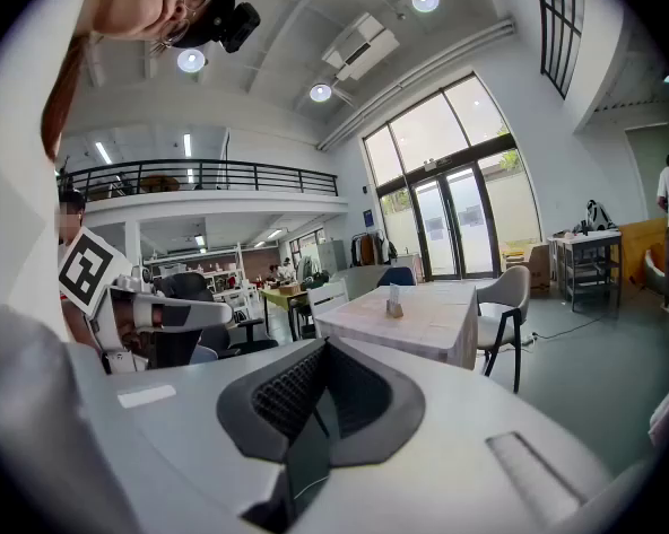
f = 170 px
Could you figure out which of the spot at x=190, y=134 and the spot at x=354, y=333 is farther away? the spot at x=190, y=134
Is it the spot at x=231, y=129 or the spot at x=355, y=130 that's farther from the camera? the spot at x=355, y=130
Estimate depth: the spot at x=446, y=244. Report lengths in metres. approximately 3.56 m
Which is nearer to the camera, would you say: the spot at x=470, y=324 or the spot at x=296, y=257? the spot at x=470, y=324
